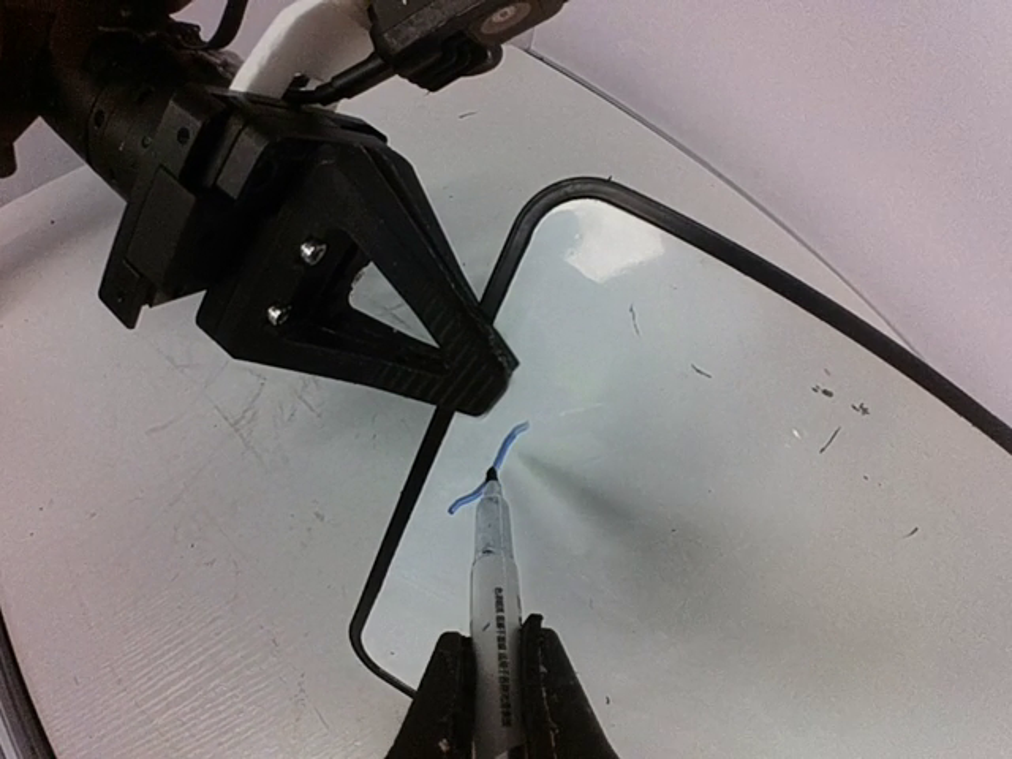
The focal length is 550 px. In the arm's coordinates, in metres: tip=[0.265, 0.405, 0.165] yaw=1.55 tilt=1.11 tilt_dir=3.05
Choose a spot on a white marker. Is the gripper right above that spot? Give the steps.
White marker: pixel (494, 570)
Spot straight below the gripper: (506, 654)
Error right in the picture ≈ -0.002 m
Error up in the picture ≈ 0.017 m
Picture right, in the arm's axes = (cos(yaw), sin(yaw)) = (cos(1.55), sin(1.55)) = (0.021, 1.000)
Picture up, in the arm's axes = (-sin(yaw), cos(yaw)) = (-1.000, 0.021)
Move = error right × picture right + error up × picture up = -0.002 × (0.021, 1.000) + 0.017 × (-1.000, 0.021) = (-0.017, -0.002) m
Goal = tip + move = (0.265, 0.405) + (-0.017, -0.002) = (0.248, 0.403) m
Distance to move = √((-0.017)² + (-0.002)²) = 0.017 m
Lined up (within 0.02 m)? 0.017 < 0.02, so yes
